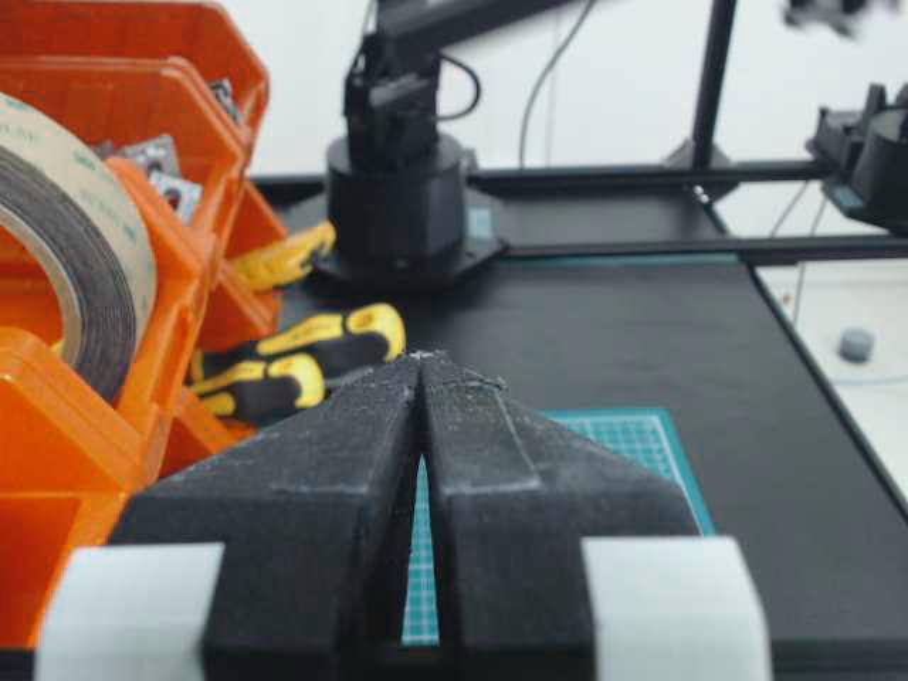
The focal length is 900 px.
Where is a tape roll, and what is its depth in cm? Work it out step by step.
Location: (71, 241)
Edge pixels: (34, 258), (135, 209)
Size in the image = √((135 − 34)² + (258 − 209)²) = 112 px
Physical size ≈ 3.0 cm
Depth = focal length × physical size / size in the image = 900 × 3.0 / 112 = 24.1 cm
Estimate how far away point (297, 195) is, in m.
0.871
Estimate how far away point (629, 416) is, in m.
0.605
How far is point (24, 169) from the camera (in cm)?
21.9
